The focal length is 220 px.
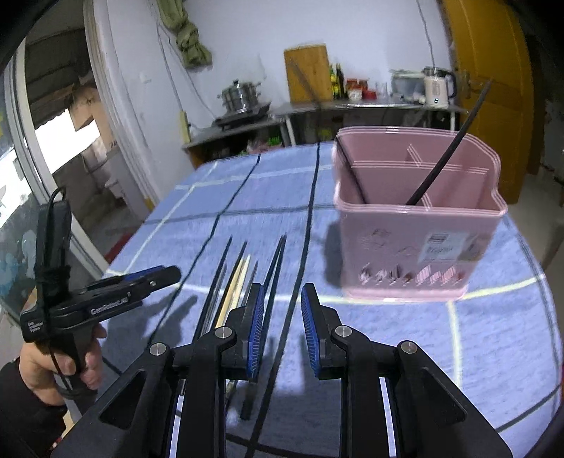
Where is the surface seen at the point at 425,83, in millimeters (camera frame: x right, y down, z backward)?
(801, -847, -760)

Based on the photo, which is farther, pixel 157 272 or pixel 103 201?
pixel 103 201

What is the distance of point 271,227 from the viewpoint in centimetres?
32.3

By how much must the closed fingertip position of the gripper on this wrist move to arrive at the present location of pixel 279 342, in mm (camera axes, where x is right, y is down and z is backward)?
(-2, 63, -59)

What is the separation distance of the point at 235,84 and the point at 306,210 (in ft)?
4.233

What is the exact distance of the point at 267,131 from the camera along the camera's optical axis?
1.205 metres

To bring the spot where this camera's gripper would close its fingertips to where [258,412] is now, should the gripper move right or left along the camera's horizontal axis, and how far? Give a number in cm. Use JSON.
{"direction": "left", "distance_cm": 2.0}

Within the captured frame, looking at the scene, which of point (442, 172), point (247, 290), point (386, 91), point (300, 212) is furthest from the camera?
point (386, 91)

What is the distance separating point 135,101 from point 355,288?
55.47 inches

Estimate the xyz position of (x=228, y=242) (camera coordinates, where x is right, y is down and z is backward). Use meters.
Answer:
(-0.078, 0.009, -0.321)

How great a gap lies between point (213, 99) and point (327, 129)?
3.110 ft

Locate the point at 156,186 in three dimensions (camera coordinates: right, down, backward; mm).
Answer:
(-786, -321, -1196)

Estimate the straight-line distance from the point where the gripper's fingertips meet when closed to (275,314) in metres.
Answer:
0.094

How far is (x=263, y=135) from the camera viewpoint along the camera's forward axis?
4.031 ft

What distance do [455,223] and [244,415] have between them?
0.740ft

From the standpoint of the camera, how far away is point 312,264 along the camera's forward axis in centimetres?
25.2

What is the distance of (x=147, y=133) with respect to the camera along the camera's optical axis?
1010 millimetres

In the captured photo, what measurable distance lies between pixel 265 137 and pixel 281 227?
109.9 centimetres

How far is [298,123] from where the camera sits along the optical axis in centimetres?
131.6

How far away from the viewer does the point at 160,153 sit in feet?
3.714

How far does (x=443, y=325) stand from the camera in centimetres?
14.9

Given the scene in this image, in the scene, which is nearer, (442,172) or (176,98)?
(442,172)

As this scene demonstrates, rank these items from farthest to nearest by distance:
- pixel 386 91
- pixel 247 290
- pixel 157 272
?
pixel 386 91
pixel 247 290
pixel 157 272

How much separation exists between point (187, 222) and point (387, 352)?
405 millimetres

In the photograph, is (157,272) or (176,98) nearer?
(157,272)

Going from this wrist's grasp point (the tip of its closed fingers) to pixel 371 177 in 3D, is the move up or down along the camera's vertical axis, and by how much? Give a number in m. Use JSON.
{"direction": "up", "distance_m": 0.086}

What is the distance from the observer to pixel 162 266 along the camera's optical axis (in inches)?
8.84
